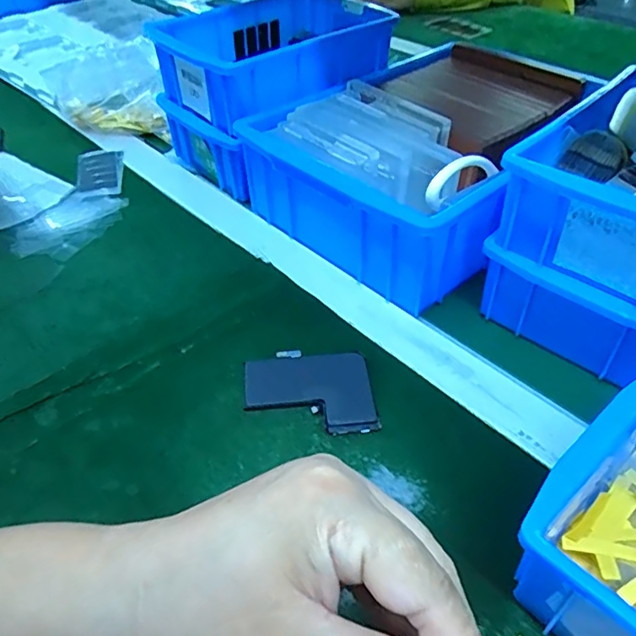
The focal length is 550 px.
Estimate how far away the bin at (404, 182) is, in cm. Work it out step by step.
Endpoints: (521, 60), (385, 299)
Physical span ≈ 23.0 cm
Span in the image = √((521 − 385)² + (299 − 60)²) = 275 px
Distance = focal length × physical span ÷ span in the image = 550 × 23.0 ÷ 275 = 46.0 cm
